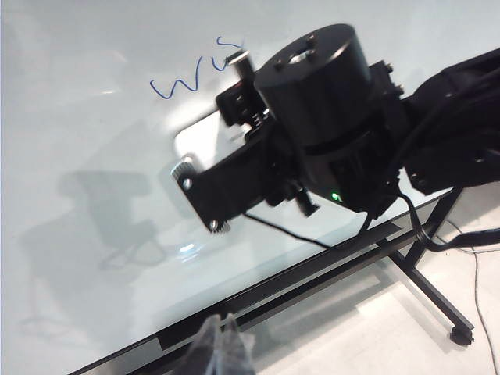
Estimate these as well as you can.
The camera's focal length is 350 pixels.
How far should I advance the hand so its fingertips are level with the writing seen at [183, 82]? Answer in a sentence. -> The approach-axis offset between the TCP and the writing seen at [183, 82] is 0.294m.
What would it take, sideways and vertically, for the arm to point at the writing seen at [183, 82]? Answer in a sentence. -> In the wrist camera view, aligning the jaws with the writing seen at [183, 82] takes a move of 0.066m to the left and 0.001m up.
gap between jaw tips and the eraser seen at [196, 141]? Answer in a sentence. -> The straight-line distance between the gripper tips and the eraser seen at [196, 141] is 0.325m.
